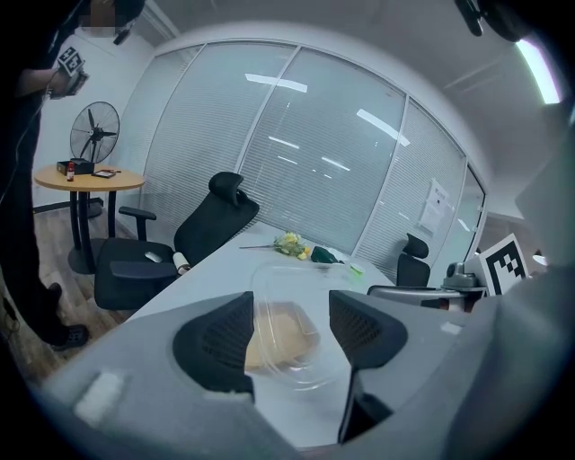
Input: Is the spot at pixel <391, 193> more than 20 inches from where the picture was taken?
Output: yes
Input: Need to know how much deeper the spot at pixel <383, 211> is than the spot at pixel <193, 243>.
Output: 10.7 inches
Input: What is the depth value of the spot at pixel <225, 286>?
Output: 11.7 inches
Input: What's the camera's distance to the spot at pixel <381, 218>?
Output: 38.1 inches
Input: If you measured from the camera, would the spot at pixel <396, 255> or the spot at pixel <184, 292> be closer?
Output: the spot at pixel <184, 292>
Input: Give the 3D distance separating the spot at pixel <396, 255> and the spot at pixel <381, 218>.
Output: 16.1 inches
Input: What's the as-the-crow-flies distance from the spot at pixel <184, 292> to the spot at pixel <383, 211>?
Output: 48.9 inches
